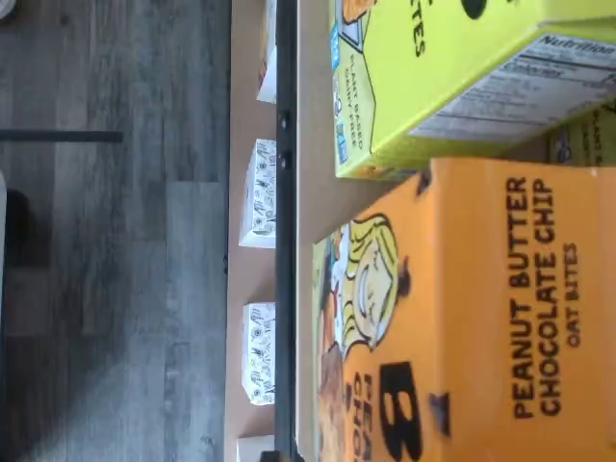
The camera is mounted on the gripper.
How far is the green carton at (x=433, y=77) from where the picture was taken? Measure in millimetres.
171 millimeters
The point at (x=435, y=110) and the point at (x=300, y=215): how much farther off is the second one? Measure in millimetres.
89 millimeters
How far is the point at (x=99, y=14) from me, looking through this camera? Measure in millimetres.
988 millimeters
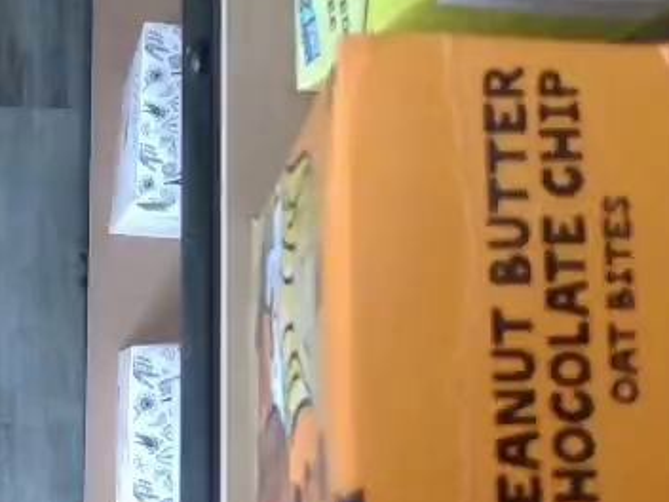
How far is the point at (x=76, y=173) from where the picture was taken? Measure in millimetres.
977 millimeters
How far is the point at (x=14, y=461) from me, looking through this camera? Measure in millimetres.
933 millimeters
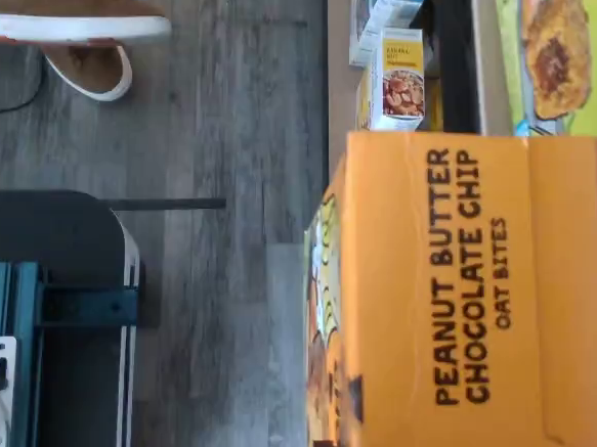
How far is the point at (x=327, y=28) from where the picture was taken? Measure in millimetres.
1167 millimeters
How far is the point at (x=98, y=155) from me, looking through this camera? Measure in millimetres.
1076 millimeters
